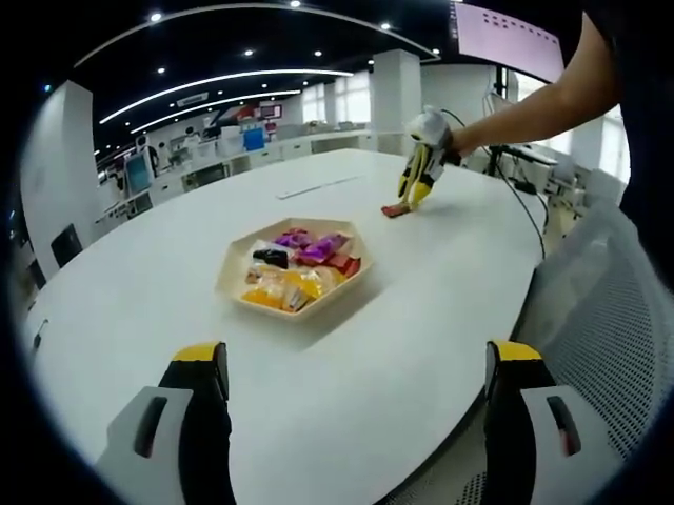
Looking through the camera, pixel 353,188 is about twenty-four inches away.
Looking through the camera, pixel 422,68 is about one hundred forty-nine inches away.
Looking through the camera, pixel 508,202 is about twenty-one inches away.
